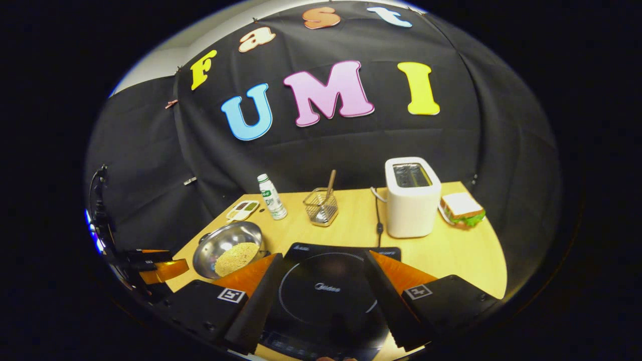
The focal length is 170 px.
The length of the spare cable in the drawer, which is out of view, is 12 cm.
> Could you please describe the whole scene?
A wooden table stands in front of a black cloth backdrop decorated with large colourful letters spelling "Fast UMI". On the table are a black Midea cooktop, a metal bowl with yellowish food in it, a white bottle, a small wire basket, a white appliance and a sandwich. The two jaws of a gripper reach in from the bottom of the round, wide-angle view.
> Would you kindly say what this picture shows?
It shows a gripper's wide-angle view of a wooden table with a cooktop, a metal bowl, a white appliance and some food, in front of a black backdrop with colourful letters.
> Find the distance between the surface at (337, 88) and the camera. (in centimeters)
Roughly 62.5 centimeters.
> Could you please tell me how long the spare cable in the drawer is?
12 cm
> how far is it the point seen at (226, 245) to the surface at (342, 228)
(in centimeters)
Around 42.7 centimeters, point to point.
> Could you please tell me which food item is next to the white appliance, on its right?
A sandwich
